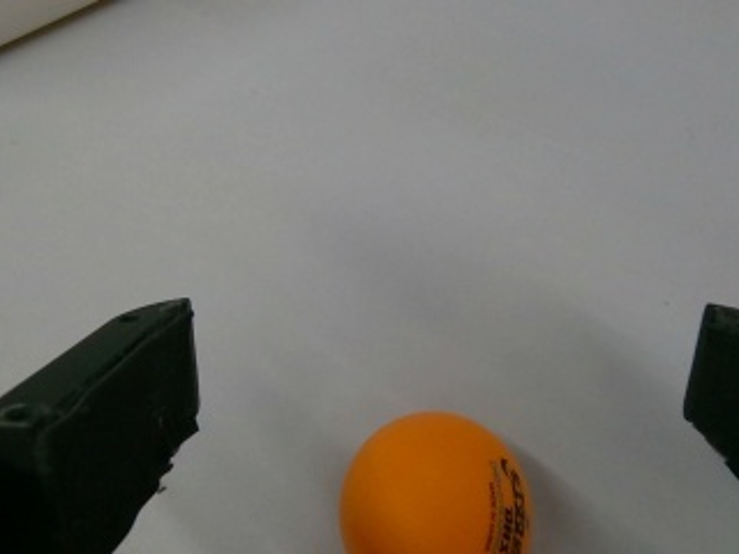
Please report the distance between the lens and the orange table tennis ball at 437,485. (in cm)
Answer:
9.5
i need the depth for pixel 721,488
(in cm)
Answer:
11.8
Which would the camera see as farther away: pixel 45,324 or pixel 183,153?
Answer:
pixel 183,153
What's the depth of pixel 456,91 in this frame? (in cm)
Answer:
21.6
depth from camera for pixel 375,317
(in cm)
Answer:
15.5
